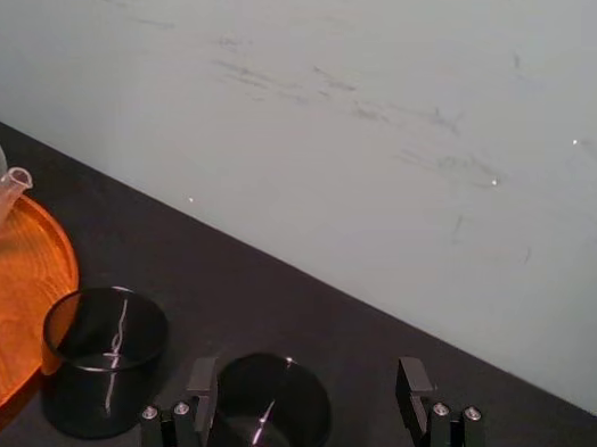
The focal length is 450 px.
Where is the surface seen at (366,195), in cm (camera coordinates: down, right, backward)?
(-2.6, 6.2, -41.5)

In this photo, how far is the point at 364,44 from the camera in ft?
1.218

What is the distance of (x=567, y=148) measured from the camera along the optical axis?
345 millimetres

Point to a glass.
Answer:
[106,356]

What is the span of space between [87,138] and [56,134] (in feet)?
0.155

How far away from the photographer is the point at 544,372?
411 millimetres

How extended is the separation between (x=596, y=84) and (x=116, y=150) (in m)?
0.452

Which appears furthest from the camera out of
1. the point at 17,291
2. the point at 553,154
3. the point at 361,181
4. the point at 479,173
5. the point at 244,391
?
the point at 361,181

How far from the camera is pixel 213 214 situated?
18.95 inches

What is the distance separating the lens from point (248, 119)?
0.430 meters

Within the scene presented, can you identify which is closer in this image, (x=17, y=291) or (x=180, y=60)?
(x=17, y=291)

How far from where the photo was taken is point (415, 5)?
1.144 ft

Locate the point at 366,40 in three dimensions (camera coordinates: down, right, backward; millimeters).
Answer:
(-149, 55, -370)

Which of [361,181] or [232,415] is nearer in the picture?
[232,415]

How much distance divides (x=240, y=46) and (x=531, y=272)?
0.325 metres

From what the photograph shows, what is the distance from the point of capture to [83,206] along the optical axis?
437 mm

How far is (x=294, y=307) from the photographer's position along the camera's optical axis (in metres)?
0.398

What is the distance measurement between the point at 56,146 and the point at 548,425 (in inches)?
23.02
